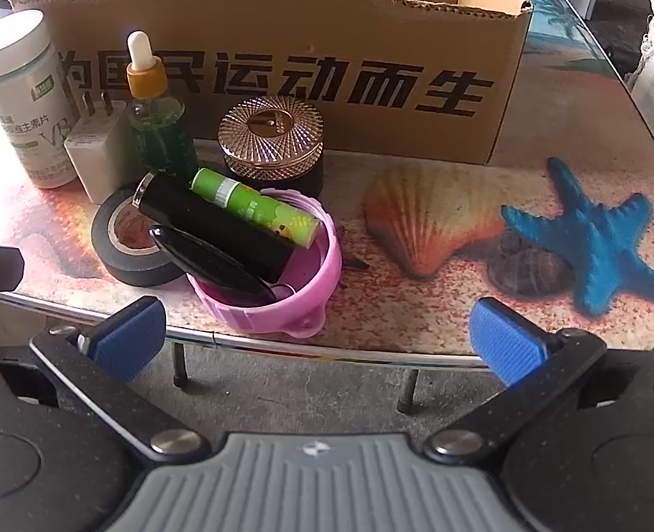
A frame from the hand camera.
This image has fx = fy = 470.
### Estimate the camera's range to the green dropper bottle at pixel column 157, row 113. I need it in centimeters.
23.8 centimeters

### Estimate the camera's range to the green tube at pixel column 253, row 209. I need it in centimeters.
23.0 centimeters

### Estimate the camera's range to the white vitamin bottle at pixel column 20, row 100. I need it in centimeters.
22.3 centimeters

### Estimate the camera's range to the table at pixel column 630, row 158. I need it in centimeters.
30.7 centimeters

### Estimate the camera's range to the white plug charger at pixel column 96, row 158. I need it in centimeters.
24.3 centimeters

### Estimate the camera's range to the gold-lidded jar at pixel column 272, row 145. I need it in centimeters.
24.2 centimeters

